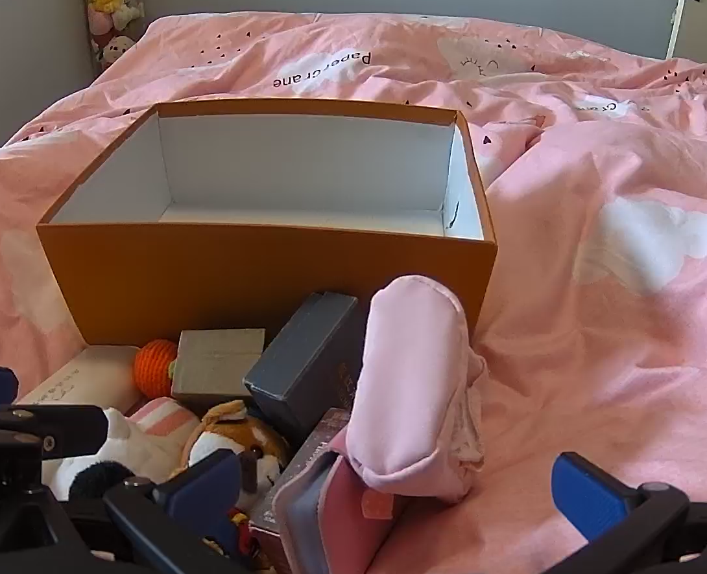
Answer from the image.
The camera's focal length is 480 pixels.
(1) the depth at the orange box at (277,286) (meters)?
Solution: The depth is 0.292 meters.
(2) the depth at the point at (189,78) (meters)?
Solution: The depth is 0.792 meters.
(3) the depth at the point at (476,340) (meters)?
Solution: The depth is 0.342 meters.
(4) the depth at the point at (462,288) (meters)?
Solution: The depth is 0.284 meters.
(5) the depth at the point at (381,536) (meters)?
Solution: The depth is 0.201 meters.
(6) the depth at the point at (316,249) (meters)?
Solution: The depth is 0.273 meters.
